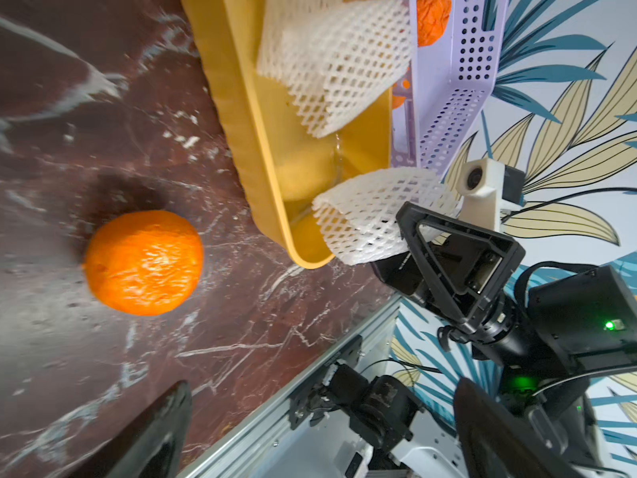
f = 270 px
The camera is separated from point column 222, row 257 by 10 inches.
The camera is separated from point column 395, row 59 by 8 inches.
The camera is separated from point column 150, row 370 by 9 inches.
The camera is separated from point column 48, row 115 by 5 inches.
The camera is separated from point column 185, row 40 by 7 inches.
